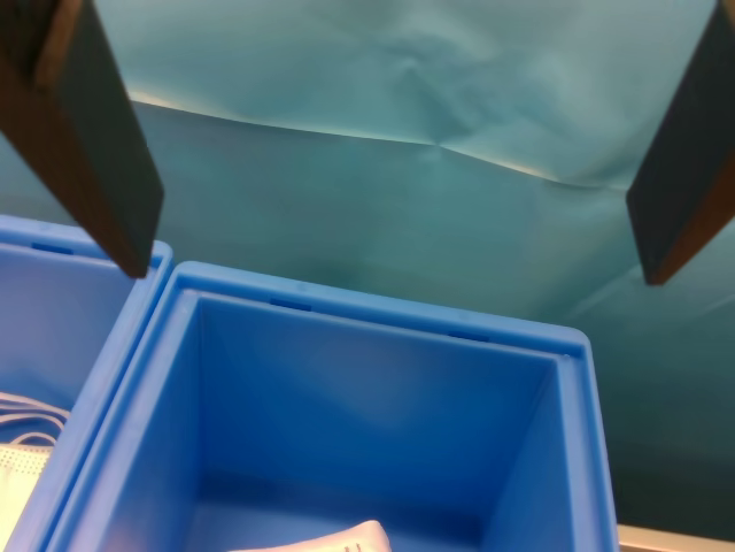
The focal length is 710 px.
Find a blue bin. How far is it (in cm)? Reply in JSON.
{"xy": [284, 411], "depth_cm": 29.6}
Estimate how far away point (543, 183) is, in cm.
39.5
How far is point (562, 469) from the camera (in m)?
0.23
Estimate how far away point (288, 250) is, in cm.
43.4
